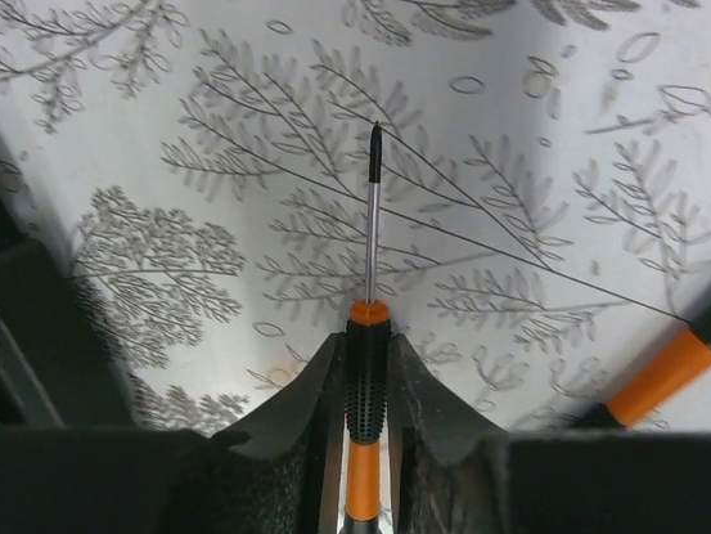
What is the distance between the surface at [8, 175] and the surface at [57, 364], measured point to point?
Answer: From the surface at [8, 175] to the surface at [57, 364] it is 5.6 centimetres.
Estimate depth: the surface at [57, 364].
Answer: The distance between the lens and the surface at [57, 364] is 13.9 centimetres.
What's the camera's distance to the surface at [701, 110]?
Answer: The z-distance from the camera to the surface at [701, 110] is 11.8 centimetres.
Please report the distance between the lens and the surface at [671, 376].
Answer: From the viewpoint of this photo, the surface at [671, 376] is 13.5 centimetres away.
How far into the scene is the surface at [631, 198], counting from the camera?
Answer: The surface at [631, 198] sits 12.8 centimetres from the camera.
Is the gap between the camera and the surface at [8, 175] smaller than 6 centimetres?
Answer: no
